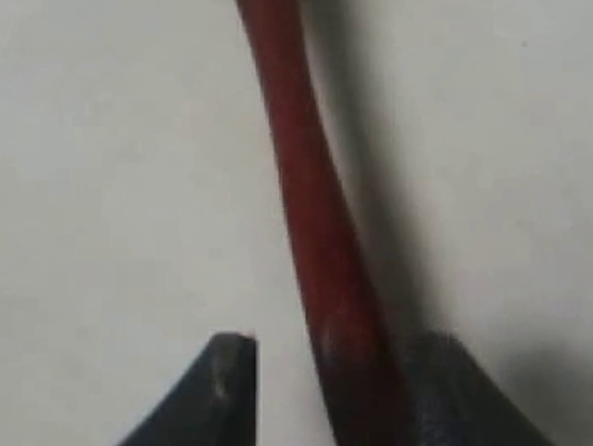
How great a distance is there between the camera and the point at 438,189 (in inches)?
5.13

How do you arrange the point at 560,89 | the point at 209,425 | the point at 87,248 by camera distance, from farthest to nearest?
the point at 87,248
the point at 560,89
the point at 209,425

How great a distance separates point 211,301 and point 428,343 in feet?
0.15

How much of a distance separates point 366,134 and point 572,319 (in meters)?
0.05

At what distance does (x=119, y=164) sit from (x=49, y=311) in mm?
31

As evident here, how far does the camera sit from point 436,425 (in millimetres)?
98

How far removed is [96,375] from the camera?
0.15 m

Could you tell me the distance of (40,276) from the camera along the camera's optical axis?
5.76 inches

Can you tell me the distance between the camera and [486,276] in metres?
0.14

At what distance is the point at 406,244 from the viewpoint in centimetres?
13.5

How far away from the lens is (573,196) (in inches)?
5.04

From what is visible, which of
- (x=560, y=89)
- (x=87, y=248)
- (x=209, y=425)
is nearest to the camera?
(x=209, y=425)

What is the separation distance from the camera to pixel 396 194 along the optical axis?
0.13 meters

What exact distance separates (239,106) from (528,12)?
0.05m

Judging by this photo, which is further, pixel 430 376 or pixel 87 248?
pixel 87 248

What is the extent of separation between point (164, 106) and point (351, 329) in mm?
46

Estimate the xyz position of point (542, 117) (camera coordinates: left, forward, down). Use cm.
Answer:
(-3.8, 12.4, -1.6)

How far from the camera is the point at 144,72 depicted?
12.9cm

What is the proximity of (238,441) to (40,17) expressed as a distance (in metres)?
0.07

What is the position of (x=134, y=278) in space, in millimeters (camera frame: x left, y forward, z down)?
(28, 144, 9)

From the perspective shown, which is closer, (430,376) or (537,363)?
(430,376)

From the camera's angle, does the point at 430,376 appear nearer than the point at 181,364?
Yes

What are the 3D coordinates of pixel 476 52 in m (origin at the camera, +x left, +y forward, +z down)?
(-0.027, 0.122, -0.026)
